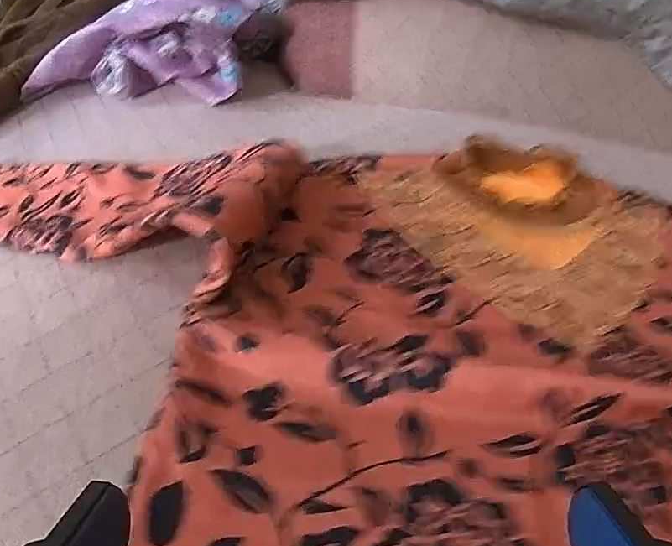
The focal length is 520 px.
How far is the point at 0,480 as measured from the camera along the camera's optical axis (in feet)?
0.722

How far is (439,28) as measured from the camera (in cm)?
60.7

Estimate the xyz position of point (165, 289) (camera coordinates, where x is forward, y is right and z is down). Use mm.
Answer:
(345, -118, 10)

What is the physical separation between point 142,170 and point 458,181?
28.9 cm

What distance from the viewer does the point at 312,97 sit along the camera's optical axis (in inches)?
25.61

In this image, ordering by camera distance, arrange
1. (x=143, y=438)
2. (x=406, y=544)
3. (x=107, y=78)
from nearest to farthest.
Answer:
1. (x=406, y=544)
2. (x=143, y=438)
3. (x=107, y=78)

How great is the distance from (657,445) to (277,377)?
21.5cm

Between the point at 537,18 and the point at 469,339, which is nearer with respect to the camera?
the point at 469,339

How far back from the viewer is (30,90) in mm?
567

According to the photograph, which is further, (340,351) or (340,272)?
(340,272)

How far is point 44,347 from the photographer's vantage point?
296mm

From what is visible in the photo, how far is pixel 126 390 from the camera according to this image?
0.277 meters

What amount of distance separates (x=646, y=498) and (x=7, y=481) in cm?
33.6

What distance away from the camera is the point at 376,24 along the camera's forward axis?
615 mm

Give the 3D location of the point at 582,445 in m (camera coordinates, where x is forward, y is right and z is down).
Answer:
(0.236, 0.129, 0.087)

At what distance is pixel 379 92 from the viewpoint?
25.90 inches

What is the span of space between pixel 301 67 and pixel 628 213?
18.05 inches

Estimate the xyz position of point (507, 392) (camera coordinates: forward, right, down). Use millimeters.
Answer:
(257, 90, 61)

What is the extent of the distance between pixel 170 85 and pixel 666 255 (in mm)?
614

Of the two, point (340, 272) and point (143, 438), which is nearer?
point (143, 438)

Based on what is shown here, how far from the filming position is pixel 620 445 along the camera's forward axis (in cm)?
23.5

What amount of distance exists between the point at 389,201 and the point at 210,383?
21.8 cm

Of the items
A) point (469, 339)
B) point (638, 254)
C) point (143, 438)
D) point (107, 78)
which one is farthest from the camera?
point (107, 78)
